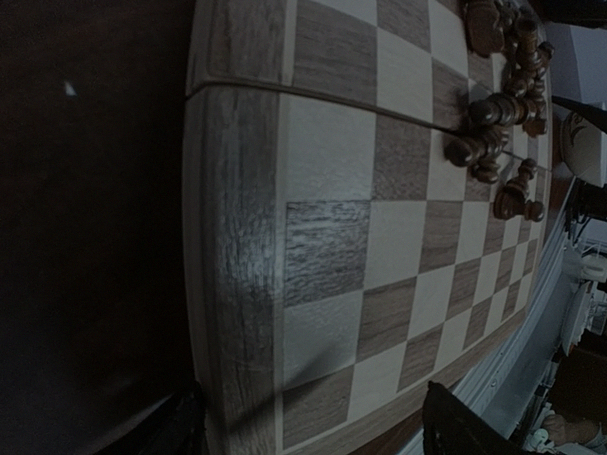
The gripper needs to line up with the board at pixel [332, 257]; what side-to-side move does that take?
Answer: Right 0.2 inches
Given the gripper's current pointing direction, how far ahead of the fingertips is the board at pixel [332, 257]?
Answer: Approximately 0.9 inches
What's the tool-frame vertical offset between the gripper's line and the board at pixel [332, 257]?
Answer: Up 1.6 inches
